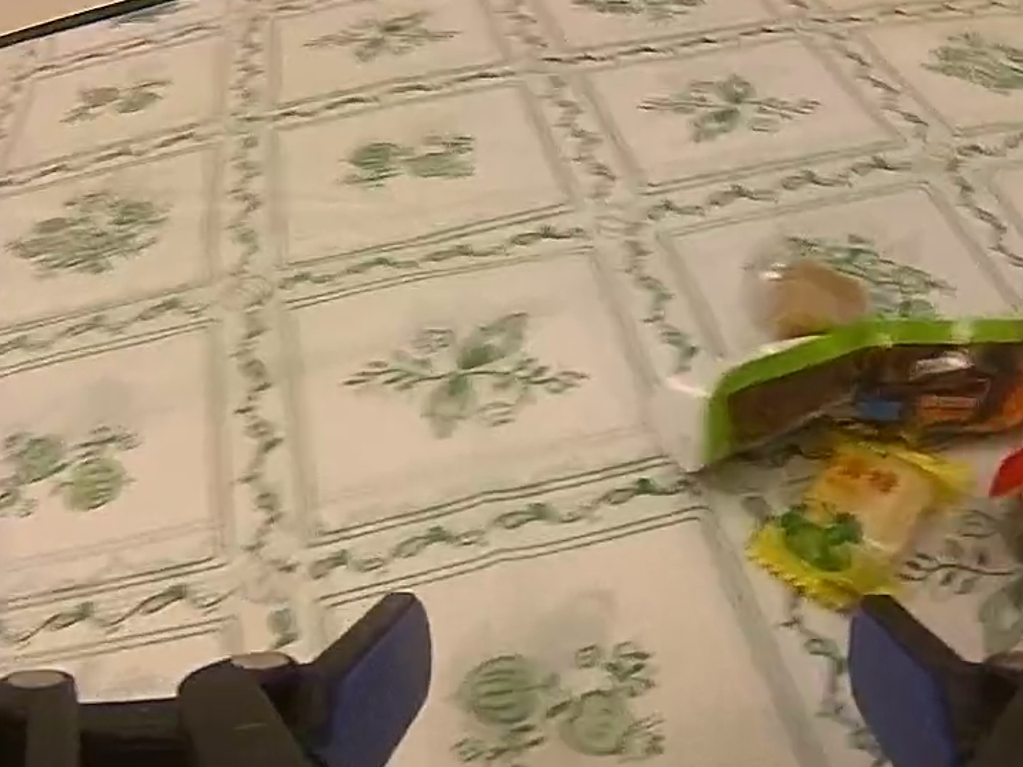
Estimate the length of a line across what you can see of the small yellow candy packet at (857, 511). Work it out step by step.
Physical size ≈ 2.4 cm
Edge pixels: (815, 479), (906, 550)
Size in pixels = √((906 − 815)² + (550 − 479)²) = 115 px
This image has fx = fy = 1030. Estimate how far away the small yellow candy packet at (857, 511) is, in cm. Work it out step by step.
Distance from the camera = focal length × physical size ÷ size in pixels = 1030 × 2.4 ÷ 115 = 21.5 cm
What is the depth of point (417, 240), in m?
0.273
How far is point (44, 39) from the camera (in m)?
0.371
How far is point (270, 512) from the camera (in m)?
0.211
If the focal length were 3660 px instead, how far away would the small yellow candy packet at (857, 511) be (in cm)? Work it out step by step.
Distance from the camera = focal length × physical size ÷ size in pixels = 3660 × 2.4 ÷ 115 = 76.4 cm
